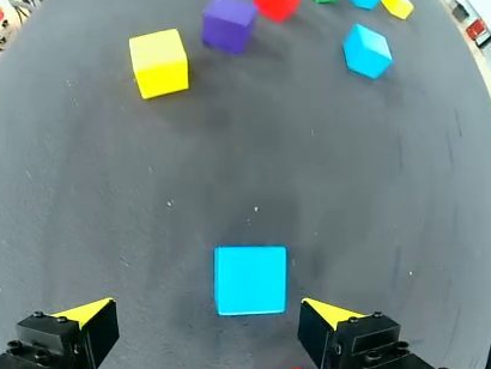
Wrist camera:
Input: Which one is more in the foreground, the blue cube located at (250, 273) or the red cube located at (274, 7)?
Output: The blue cube is the nearer one.
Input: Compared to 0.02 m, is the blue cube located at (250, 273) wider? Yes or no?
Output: yes
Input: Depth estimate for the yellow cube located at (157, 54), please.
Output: I'd estimate 0.118 m.
